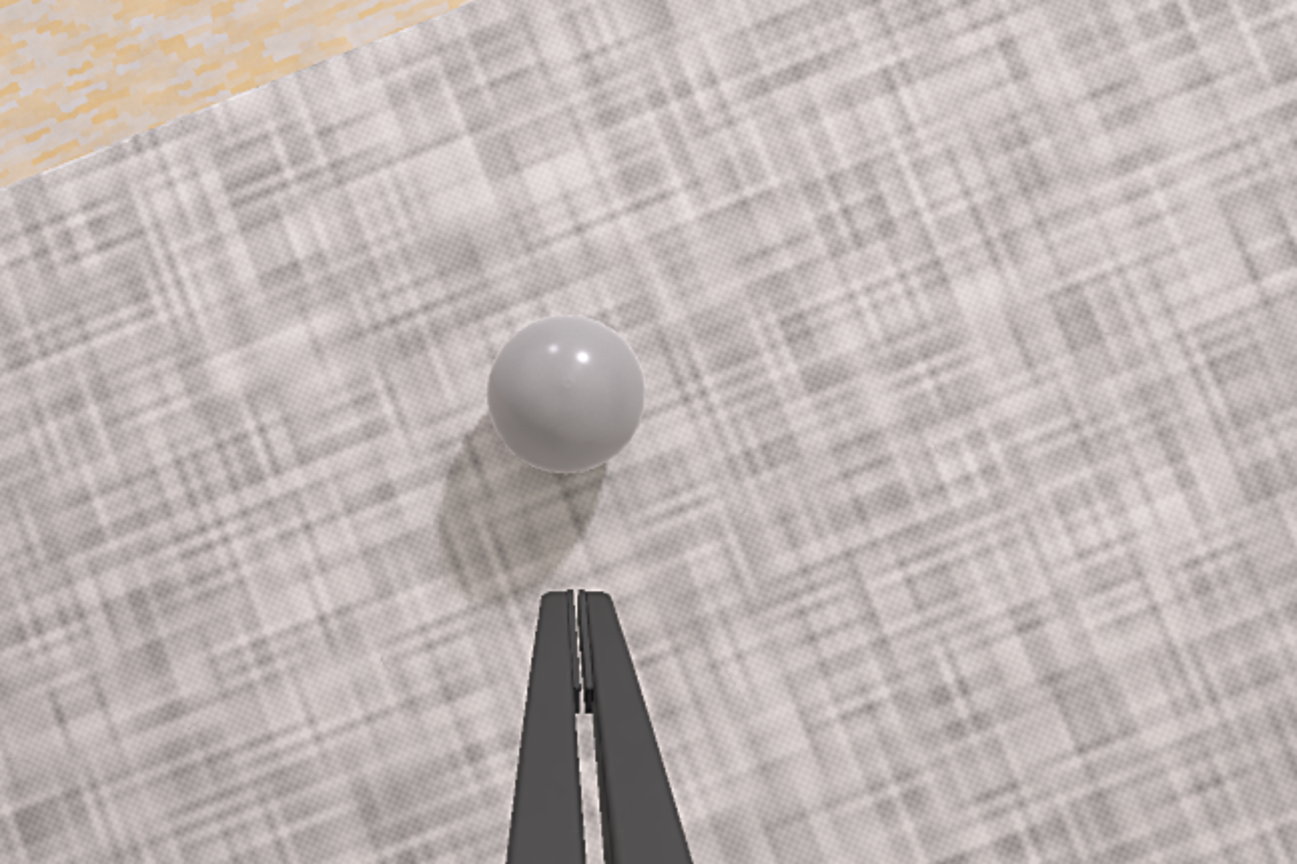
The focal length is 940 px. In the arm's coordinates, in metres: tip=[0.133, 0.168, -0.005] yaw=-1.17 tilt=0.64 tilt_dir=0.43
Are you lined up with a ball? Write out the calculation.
Ball: at (566, 393)
Spot straight below the gripper: (563, 569)
Error right in the image: about 0.000 m
Error up in the image: about 0.043 m
Image right, in the arm's axes = (cos(yaw), sin(yaw)) = (cos(-1.17), sin(-1.17)) = (0.390, -0.921)
Image up, in the arm's axes = (-sin(yaw), cos(yaw)) = (0.921, 0.390)
Move = error right * image right + error up * image up = 0.000 * (0.390, -0.921) + 0.043 * (0.921, 0.390) = (0.040, 0.017) m
Goal = tip + move = (0.133, 0.168) + (0.040, 0.017) = (0.173, 0.185) m
Length of the move = sqrt(0.040^2 + 0.017^2) = 0.043 m
Lined up (within 0.02 m)? 0.043 >= 0.02, so no
